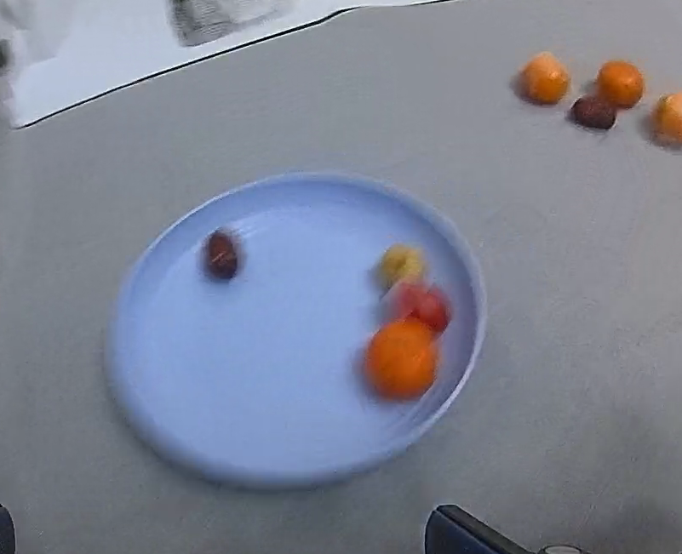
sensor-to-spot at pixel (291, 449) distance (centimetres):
30.3
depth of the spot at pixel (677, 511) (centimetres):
26.4
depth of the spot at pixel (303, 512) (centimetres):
28.6
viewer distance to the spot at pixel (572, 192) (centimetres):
40.1
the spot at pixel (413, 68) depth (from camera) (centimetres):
50.5
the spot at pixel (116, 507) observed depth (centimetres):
29.4
